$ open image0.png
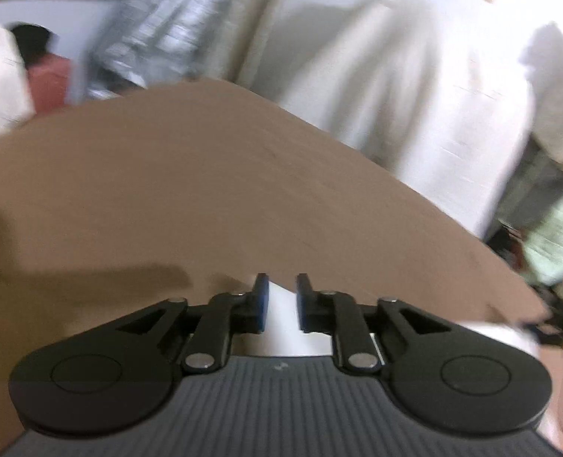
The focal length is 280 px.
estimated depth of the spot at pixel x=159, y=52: 71.9 centimetres
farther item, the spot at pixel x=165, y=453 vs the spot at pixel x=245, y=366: the spot at pixel x=245, y=366
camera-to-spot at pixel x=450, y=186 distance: 76.7 centimetres
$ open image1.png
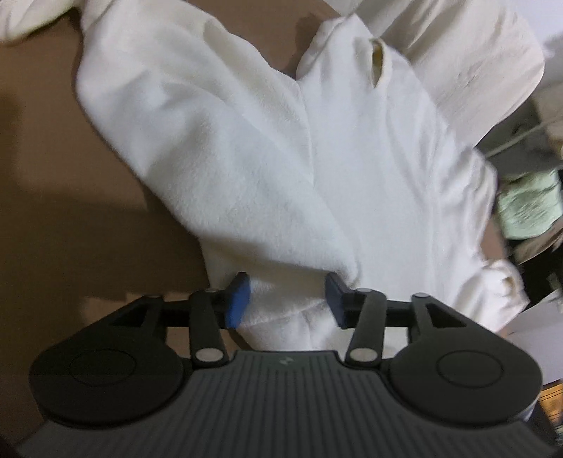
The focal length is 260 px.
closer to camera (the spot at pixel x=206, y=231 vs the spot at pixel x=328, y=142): the spot at pixel x=206, y=231
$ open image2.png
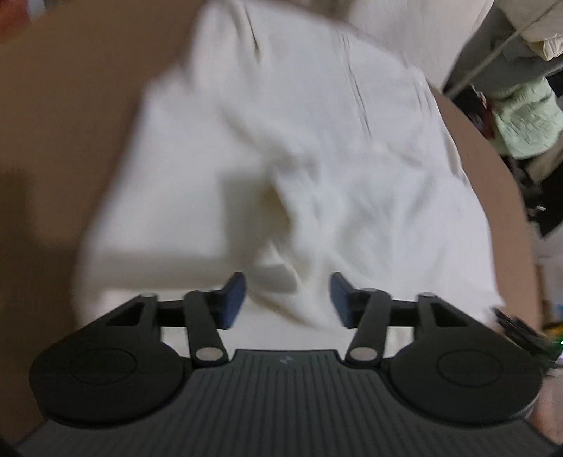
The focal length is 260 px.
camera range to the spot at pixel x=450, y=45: 57.4 centimetres
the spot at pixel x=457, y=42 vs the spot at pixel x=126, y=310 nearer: the spot at pixel x=126, y=310
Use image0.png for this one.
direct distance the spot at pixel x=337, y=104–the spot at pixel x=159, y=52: 62.4 centimetres
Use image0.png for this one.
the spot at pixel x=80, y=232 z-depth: 17.8 centimetres
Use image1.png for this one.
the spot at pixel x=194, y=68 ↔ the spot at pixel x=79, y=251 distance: 14.8 centimetres
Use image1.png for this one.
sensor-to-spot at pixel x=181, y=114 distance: 14.2 centimetres
